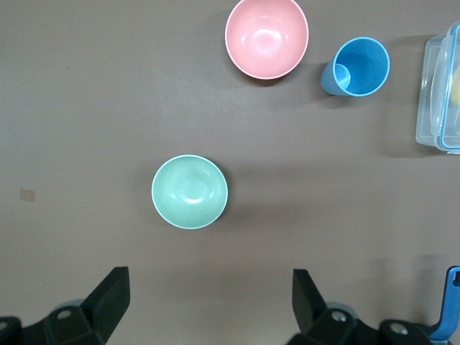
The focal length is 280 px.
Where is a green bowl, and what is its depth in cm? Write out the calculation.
Position in the image: (189, 186)
Edge pixels: (152, 191), (227, 191)
Size in the image = 227 - 152 = 75 px
Real size: about 13.6 cm
Distance = focal length * real size / size in the image = 280 * 13.6 / 75 = 50.8 cm
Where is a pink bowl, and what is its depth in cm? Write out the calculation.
Position in the image: (266, 30)
Edge pixels: (225, 39), (307, 39)
Size in the image = 307 - 225 = 82 px
Real size: about 13.4 cm
Distance = focal length * real size / size in the image = 280 * 13.4 / 82 = 45.8 cm
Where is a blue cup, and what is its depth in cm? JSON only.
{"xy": [358, 70], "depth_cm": 47.3}
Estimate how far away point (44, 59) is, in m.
0.50
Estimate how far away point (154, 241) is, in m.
0.56
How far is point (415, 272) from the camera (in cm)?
56.8
